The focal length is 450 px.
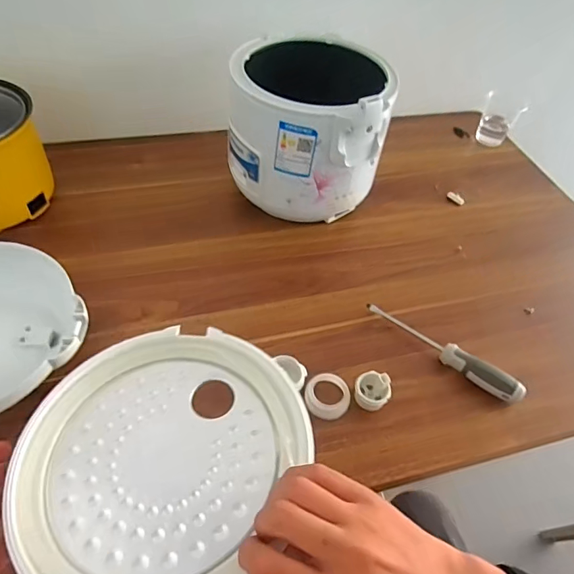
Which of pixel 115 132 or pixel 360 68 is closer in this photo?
pixel 360 68

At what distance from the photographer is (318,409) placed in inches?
17.30

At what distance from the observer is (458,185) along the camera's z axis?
0.713 meters

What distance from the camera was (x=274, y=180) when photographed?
0.557 meters

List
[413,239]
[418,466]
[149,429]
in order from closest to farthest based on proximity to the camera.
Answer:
[149,429] → [418,466] → [413,239]

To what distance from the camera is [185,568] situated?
27.0 cm

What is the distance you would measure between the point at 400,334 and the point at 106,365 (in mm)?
318

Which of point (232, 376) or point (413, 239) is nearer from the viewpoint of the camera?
point (232, 376)

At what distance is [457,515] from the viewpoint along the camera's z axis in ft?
3.789

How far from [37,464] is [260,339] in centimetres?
25.0

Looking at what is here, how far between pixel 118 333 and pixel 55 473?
0.195 meters

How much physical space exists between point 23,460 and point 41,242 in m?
0.335

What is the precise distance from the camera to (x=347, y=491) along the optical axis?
27.0 centimetres

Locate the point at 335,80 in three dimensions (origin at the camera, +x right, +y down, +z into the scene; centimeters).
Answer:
(7.2, -30.7, 66.3)

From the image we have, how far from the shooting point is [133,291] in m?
0.531

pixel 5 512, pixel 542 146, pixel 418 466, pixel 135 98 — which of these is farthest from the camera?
pixel 542 146

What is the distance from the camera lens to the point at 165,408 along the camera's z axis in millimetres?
344

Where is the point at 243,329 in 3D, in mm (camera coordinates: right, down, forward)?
(-50, 48, 508)

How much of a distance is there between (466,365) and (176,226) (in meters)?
0.415

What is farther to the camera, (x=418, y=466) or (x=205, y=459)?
(x=418, y=466)

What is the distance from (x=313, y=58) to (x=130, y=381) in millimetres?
533

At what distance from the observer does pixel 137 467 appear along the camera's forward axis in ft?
1.026

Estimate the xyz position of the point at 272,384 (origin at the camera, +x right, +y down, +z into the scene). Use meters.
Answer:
(-0.011, 0.076, 0.347)
